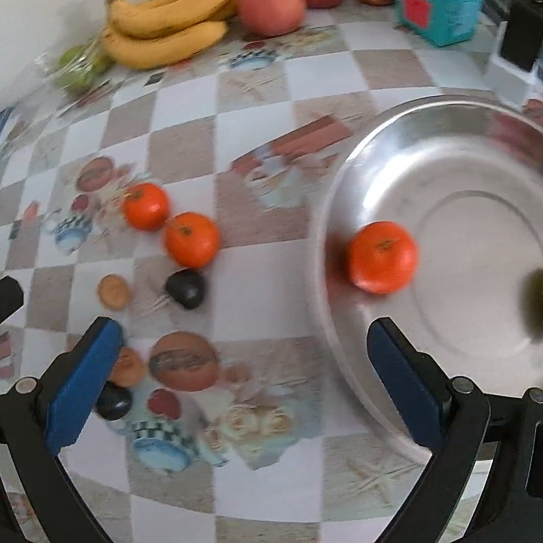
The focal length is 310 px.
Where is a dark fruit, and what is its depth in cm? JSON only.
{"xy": [185, 286], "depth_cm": 18.5}
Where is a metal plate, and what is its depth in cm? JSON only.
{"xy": [491, 197], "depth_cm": 16.3}
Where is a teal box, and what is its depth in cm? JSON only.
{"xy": [443, 12], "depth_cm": 18.6}
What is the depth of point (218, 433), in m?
0.159
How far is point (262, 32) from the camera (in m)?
0.278
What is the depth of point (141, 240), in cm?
23.2
